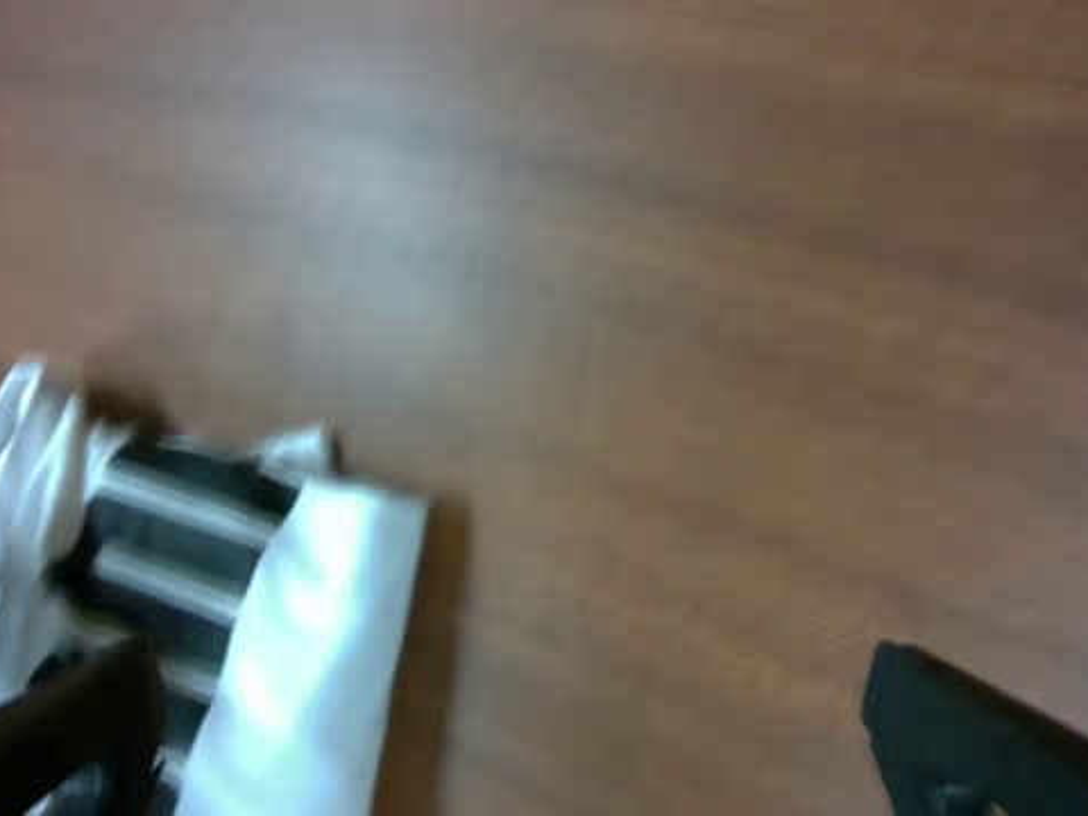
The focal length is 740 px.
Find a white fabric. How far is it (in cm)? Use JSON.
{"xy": [293, 733], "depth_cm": 28.2}
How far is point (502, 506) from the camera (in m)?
0.288
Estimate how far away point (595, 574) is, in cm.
27.7
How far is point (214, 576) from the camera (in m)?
0.302
